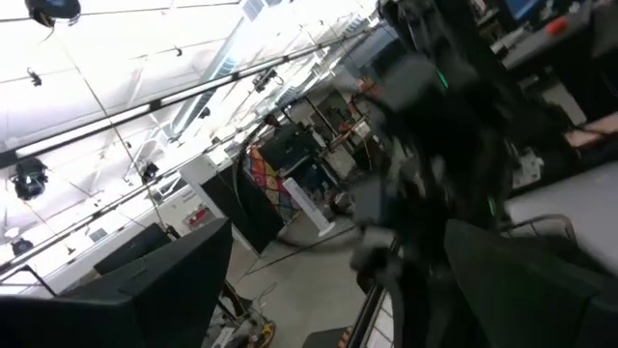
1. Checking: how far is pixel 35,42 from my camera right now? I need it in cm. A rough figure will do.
250 cm
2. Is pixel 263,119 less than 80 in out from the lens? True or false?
false
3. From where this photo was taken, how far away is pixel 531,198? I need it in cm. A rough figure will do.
58 cm
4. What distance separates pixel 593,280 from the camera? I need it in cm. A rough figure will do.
6 cm
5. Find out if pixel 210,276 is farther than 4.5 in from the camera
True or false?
false
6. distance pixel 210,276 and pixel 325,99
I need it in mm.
4636 mm
